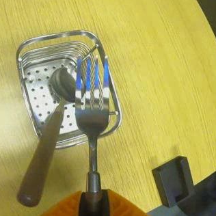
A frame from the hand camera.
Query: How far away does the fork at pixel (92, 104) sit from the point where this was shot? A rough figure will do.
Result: Close to 6 inches.
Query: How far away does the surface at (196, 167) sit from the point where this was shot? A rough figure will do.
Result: Close to 13 inches.
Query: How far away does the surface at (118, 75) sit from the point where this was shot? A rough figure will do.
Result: Close to 12 inches.
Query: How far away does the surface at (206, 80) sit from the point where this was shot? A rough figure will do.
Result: Close to 14 inches.
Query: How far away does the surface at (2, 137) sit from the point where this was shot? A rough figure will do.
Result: Close to 10 inches.
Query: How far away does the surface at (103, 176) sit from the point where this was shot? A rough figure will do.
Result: Close to 11 inches.
